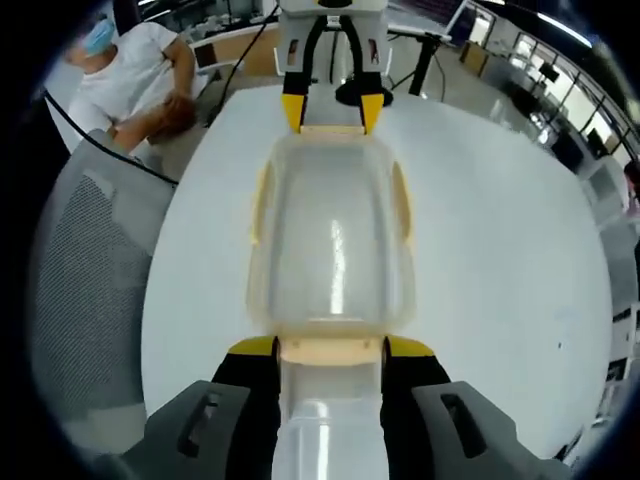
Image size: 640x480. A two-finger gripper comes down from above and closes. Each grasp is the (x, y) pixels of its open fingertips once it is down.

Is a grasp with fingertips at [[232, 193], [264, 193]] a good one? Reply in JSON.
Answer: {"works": false, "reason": "finger_hits_object"}

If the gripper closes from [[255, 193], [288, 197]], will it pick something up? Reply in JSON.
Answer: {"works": true}

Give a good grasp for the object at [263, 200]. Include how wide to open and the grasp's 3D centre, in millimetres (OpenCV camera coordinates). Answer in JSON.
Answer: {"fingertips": [[258, 261], [271, 184]], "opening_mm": 83, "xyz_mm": [-61, -23, 194]}

